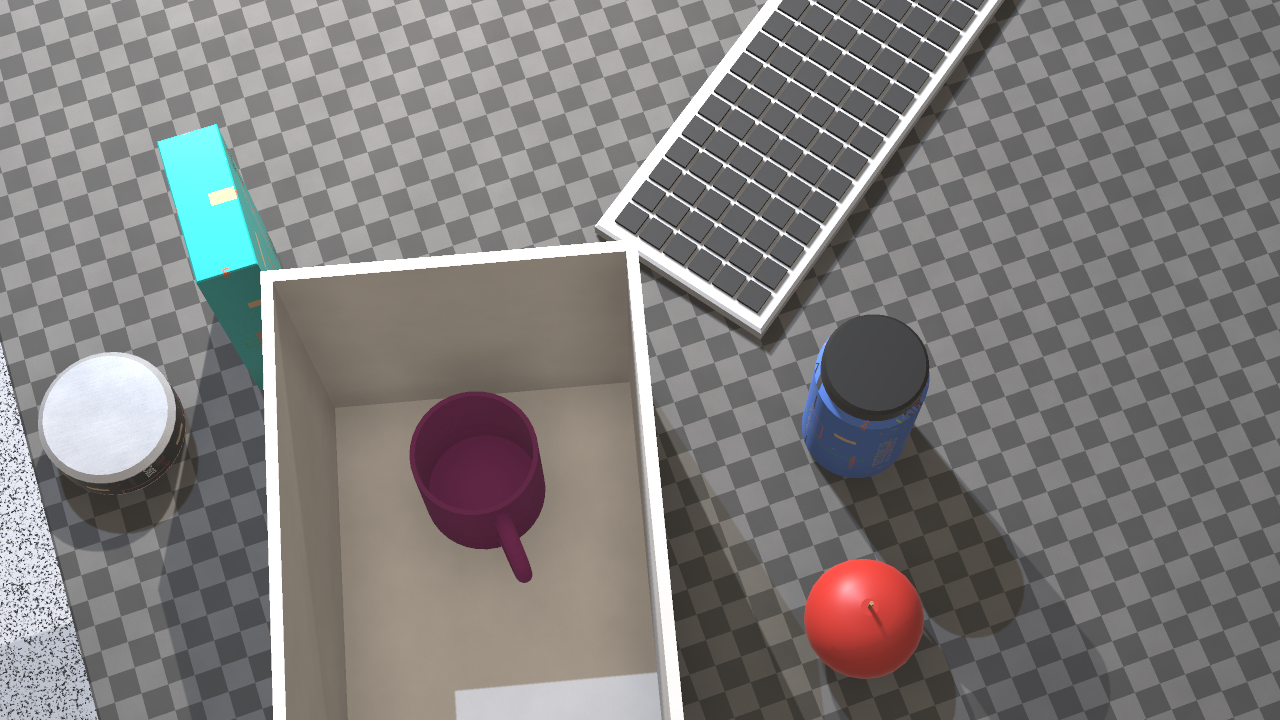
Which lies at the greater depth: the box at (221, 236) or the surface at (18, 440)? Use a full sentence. Comparing the box at (221, 236) with the surface at (18, 440), the object at greater depth is the surface at (18, 440).
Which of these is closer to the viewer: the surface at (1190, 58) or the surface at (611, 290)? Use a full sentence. Between the surface at (1190, 58) and the surface at (611, 290), the lens is nearest to the surface at (611, 290).
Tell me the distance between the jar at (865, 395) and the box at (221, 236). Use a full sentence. The estimated distance from the box at (221, 236) to the jar at (865, 395) is 0.37 m.
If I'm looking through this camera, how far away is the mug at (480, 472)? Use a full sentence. The mug at (480, 472) has a depth from the camera of 1.22 m.
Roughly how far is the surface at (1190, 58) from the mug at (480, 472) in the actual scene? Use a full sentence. The 3D distance between the surface at (1190, 58) and the mug at (480, 472) comes to 0.55 m.
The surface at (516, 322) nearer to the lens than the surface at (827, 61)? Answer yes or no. yes
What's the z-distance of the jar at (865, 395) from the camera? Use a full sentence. In camera coordinates, the jar at (865, 395) has a depth of 1.10 m.
